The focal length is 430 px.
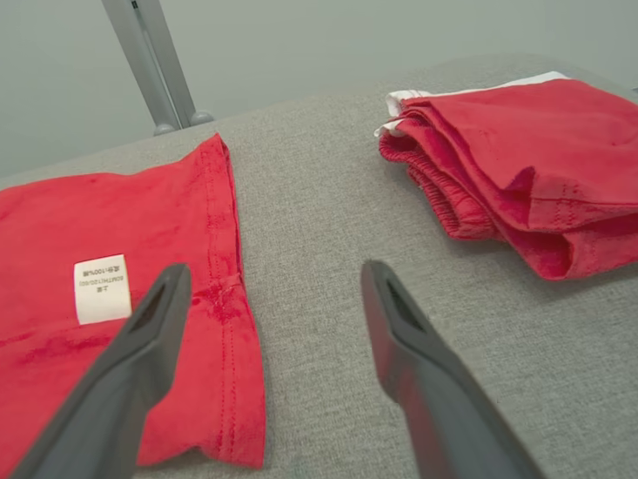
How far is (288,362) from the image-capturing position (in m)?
0.197

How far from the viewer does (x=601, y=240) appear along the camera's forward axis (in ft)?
0.664

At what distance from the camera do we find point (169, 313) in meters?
0.090

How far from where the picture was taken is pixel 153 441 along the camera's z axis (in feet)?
0.537

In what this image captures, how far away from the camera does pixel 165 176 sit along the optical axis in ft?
1.016

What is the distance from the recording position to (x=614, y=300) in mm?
212

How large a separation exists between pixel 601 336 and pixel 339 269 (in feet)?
0.391

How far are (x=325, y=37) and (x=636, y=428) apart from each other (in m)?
0.632

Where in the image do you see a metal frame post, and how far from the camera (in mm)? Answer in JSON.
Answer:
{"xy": [139, 25], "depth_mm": 574}

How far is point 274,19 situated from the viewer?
2.047 feet

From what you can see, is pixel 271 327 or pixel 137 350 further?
pixel 271 327

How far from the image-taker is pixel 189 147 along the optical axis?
35.9 cm

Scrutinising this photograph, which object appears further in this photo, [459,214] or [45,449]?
[459,214]

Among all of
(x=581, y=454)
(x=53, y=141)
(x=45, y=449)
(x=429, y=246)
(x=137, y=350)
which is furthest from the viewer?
(x=53, y=141)

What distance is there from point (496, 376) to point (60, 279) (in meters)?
0.230

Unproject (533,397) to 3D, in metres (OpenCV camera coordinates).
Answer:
(0.085, 0.063, 0.182)

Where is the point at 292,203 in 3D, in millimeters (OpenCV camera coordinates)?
(-18, -23, 278)

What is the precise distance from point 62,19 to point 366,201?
1.738 feet
